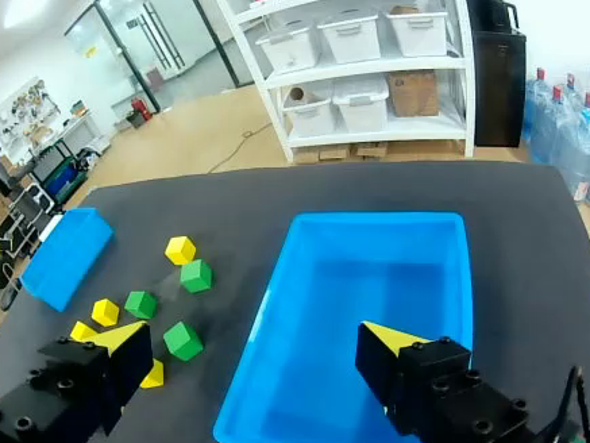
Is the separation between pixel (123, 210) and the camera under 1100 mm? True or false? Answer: true
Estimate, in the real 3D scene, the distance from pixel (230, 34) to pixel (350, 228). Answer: Roughly 3534 mm.
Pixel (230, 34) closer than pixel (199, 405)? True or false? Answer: false
